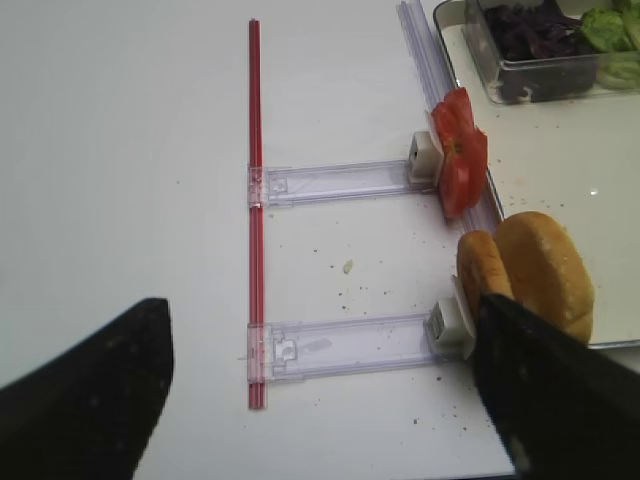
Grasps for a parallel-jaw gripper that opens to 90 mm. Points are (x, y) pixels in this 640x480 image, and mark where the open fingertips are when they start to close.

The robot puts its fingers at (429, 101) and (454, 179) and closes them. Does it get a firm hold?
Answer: No

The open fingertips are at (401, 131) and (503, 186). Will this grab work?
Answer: Yes

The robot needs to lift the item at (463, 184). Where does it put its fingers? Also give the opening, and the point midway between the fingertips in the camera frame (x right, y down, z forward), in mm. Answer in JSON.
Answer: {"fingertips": [[400, 171], [496, 135]], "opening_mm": 83, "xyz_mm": [97, -48, 370]}

